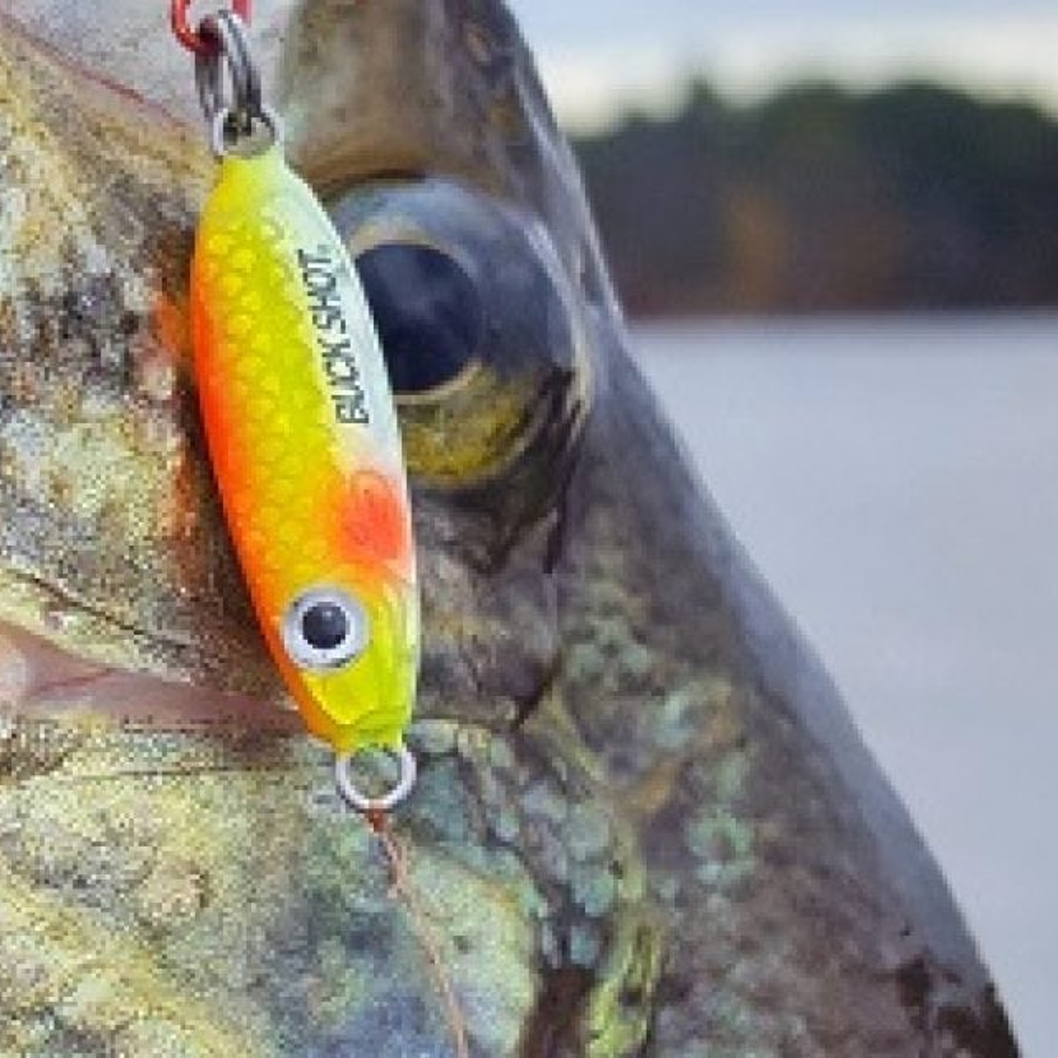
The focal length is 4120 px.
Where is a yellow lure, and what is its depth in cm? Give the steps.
Position in the image: (306, 453)
Edge pixels: (247, 157), (366, 746)
Size in pixels = sqrt((366 - 247)^2 + (746 - 157)^2) = 601 px
Actual size ≈ 3.3 cm
Distance = focal length * actual size / size in pixels = 4120 * 3.3 / 601 = 22.6 cm
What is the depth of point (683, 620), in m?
0.25
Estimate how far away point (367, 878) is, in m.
0.23
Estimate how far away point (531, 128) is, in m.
0.26
